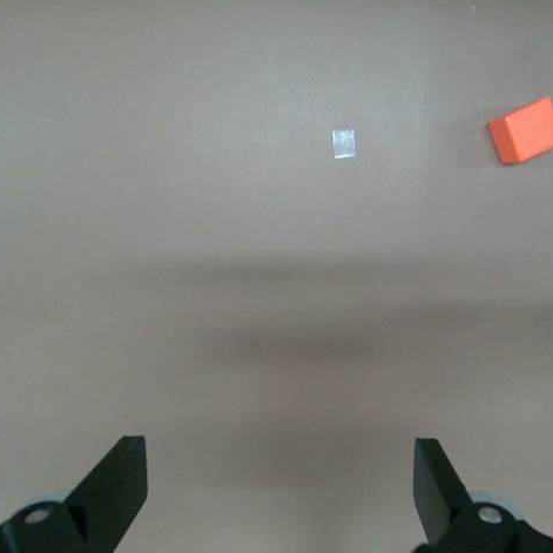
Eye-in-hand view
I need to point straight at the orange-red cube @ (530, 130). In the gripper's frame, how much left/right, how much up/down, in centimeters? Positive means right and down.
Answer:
23.7, -18.5
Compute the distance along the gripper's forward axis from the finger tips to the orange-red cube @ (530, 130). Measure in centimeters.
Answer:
32.0
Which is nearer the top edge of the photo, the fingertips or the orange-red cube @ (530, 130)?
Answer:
the orange-red cube @ (530, 130)
